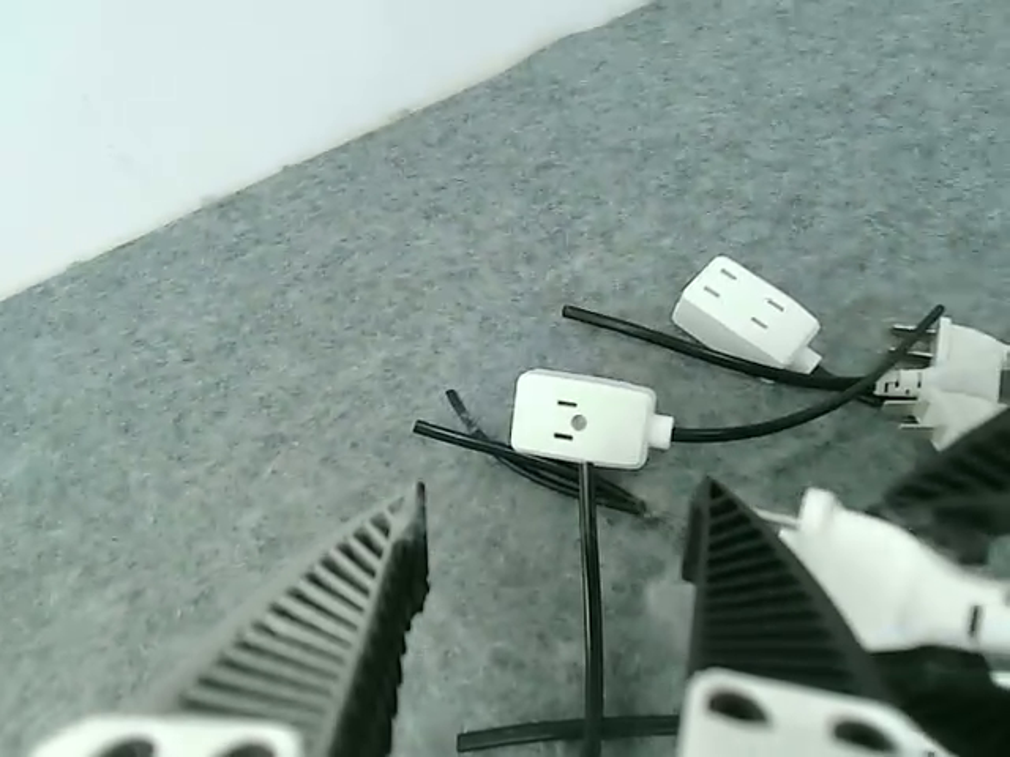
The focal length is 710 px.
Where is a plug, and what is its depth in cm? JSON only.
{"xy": [570, 417], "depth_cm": 25.4}
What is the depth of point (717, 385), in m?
0.281
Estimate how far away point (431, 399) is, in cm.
29.6
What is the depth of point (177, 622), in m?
0.251
